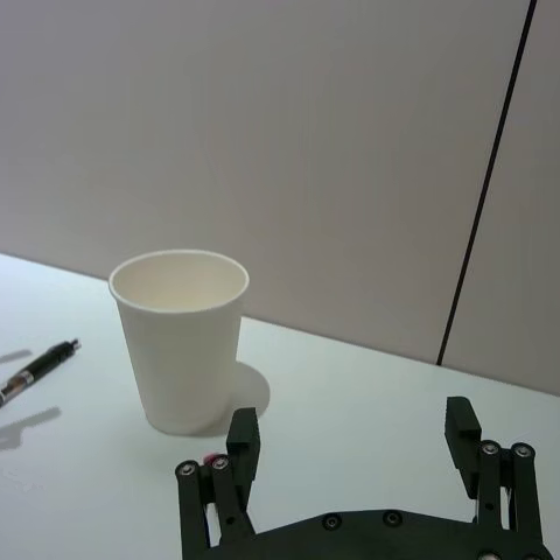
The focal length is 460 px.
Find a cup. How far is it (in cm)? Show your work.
Position in the image: (179, 296)
Opposite edges: (170, 249), (216, 419)
Apparent span = sqrt((216 - 170)^2 + (419 - 249)^2) = 176 px
Real span: about 13.1 cm
Depth = focal length * real span / apparent span = 460 * 13.1 / 176 = 34.2 cm
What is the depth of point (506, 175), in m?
0.362
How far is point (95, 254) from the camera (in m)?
0.508
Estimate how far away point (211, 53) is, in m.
0.379
